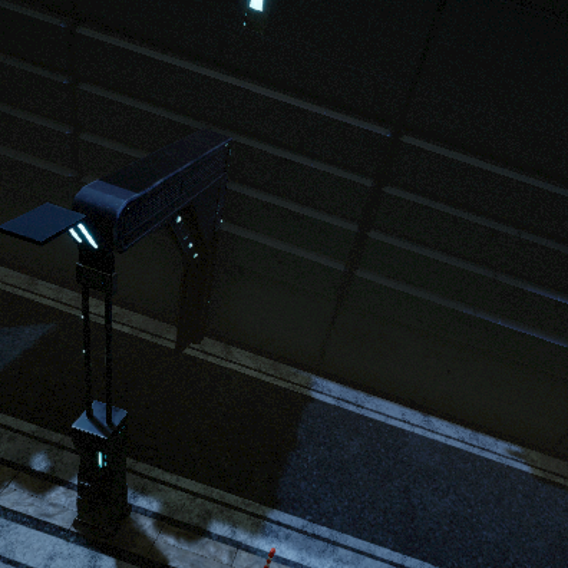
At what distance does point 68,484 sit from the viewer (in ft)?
26.2

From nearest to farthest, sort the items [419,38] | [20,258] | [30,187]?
[419,38], [30,187], [20,258]

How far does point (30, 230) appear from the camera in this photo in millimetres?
3714

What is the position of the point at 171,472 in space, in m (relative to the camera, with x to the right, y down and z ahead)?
(-1.94, 3.35, 8.41)

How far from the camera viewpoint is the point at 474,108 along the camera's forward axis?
7297 mm

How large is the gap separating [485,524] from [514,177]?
21.7 feet

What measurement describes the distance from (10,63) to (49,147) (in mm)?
1530

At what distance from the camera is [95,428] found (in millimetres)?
6024

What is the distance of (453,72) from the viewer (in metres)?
7.14

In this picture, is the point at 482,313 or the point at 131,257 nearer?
the point at 482,313

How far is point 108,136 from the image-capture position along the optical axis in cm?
960

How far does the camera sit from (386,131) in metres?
7.76

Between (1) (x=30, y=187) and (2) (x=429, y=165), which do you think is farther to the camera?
(1) (x=30, y=187)

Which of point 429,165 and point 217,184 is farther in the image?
point 217,184

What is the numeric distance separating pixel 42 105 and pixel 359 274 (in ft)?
22.7

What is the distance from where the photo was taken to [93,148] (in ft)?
31.4

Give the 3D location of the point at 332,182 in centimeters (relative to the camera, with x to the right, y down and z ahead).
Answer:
(93, -187, 845)

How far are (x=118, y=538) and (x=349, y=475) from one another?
4.12m

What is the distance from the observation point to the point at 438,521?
8433 millimetres

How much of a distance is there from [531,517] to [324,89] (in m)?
9.26

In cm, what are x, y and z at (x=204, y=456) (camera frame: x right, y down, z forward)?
(-143, 322, 876)

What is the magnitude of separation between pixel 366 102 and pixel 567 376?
690 centimetres

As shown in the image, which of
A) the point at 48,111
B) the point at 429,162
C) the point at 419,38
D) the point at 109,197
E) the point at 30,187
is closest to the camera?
the point at 109,197
